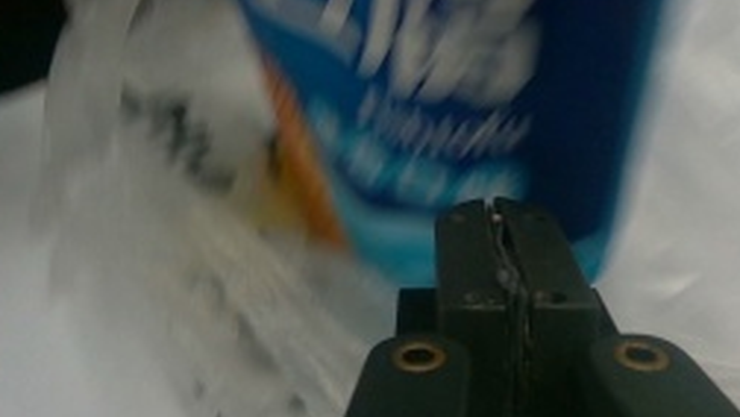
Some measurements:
(1) Estimate, in the real 3D scene, the distance from the point at (289, 233) to the point at (653, 286). In centimeters, please. Leave out the unit.
Solution: 14.0
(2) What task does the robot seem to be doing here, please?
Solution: Possibly handling or sorting packaged items.
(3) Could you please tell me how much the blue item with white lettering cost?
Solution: Can't tell from the photo.
(4) From where this photo was taken, how far away is the pouch seen at (433, 24), in centimeters? Leave out the unit.
Solution: 11.4
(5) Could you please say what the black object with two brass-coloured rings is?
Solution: It appears to be the robot's gripper.
(6) How much distance separates the camera from the point at (204, 377), in centimeters? Leave out the unit.
Solution: 23.7
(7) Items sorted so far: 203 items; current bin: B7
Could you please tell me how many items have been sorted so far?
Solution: So far, 203 items have been sorted.
(8) How long would a straight line from the pouch seen at (433, 24) to the point at (609, 45) be, in centimeters? Leave out the unit.
Solution: 3.1
